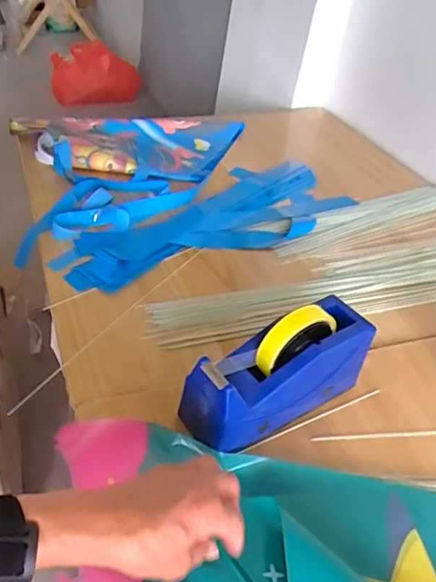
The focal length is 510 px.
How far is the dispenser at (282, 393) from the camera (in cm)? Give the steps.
Endpoints: (183, 423), (375, 327)
True size ≈ 21.9 cm
Apparent size = √((375 - 183)² + (423 - 327)²) = 215 px
Distance = focal length × true size / apparent size = 510 × 21.9 / 215 = 51.9 cm
